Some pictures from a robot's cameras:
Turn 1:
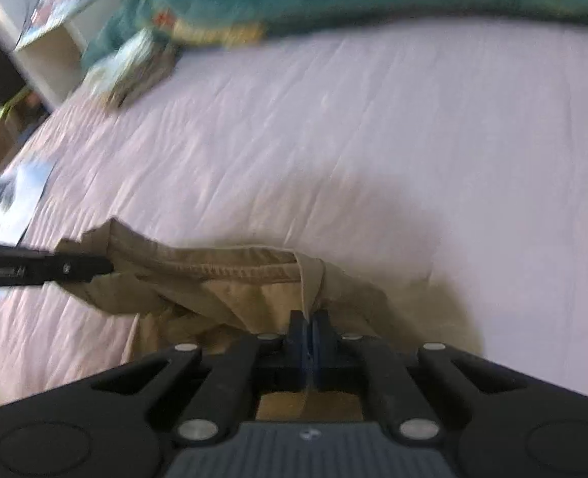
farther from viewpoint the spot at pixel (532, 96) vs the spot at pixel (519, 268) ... spot at pixel (532, 96)
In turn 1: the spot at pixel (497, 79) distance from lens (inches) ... 15.0
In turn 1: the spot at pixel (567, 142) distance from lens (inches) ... 12.0
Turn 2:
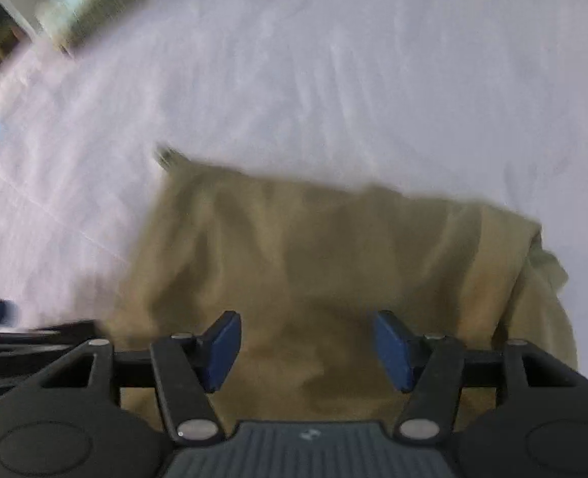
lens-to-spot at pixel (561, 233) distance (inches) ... 7.3
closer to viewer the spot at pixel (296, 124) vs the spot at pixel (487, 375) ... spot at pixel (487, 375)
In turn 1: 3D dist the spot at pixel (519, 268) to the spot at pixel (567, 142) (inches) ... 6.4
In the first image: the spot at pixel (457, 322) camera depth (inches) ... 9.9
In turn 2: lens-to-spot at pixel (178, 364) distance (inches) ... 3.2
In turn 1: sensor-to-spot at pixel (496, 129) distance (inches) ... 13.4
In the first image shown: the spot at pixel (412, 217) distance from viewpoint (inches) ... 12.9
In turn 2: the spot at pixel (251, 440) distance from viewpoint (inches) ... 2.2
